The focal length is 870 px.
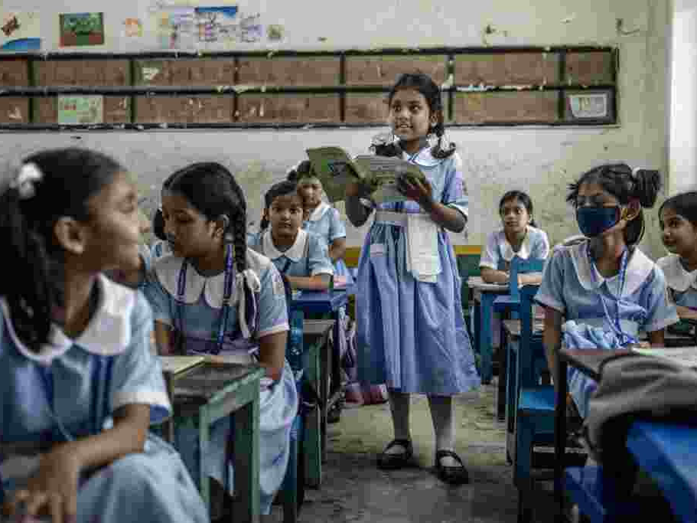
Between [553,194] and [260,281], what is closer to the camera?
[260,281]

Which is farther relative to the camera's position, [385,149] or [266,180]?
[266,180]

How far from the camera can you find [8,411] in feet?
4.36

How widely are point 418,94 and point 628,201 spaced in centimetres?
92

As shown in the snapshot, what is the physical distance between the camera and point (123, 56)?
641 centimetres

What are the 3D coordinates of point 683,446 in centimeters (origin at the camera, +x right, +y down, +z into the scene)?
(44, 24, 113)

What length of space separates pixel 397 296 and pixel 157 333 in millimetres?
1161

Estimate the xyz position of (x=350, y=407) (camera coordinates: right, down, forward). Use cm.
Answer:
(1, 77, 454)

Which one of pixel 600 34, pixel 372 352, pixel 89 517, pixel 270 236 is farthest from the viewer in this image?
pixel 600 34

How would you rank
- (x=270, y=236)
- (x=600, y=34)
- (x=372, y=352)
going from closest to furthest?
(x=372, y=352) < (x=270, y=236) < (x=600, y=34)

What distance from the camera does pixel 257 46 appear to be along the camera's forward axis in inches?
252

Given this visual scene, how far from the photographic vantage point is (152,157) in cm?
648

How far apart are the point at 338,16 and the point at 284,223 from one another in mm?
2729

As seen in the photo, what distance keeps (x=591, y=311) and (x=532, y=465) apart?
0.51m

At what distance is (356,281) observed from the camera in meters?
3.30

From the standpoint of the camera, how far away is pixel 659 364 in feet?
4.47

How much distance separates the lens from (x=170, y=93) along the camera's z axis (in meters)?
6.41

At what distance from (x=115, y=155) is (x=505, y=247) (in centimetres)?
294

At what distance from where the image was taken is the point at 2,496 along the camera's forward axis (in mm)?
1261

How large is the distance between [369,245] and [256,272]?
1028mm

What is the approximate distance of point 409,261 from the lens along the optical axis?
125 inches

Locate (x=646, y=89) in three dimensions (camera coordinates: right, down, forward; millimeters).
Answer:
(2152, -1236, 6227)

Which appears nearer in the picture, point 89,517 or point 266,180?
point 89,517
